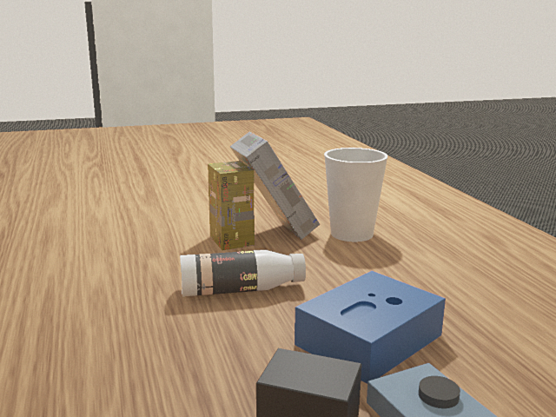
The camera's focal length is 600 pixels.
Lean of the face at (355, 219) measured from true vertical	7 deg
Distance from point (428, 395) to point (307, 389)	3.6 inches
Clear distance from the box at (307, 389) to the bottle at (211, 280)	6.6 inches
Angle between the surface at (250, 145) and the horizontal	33 deg
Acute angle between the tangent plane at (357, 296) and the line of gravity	89 deg
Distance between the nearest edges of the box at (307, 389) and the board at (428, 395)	0.5 inches
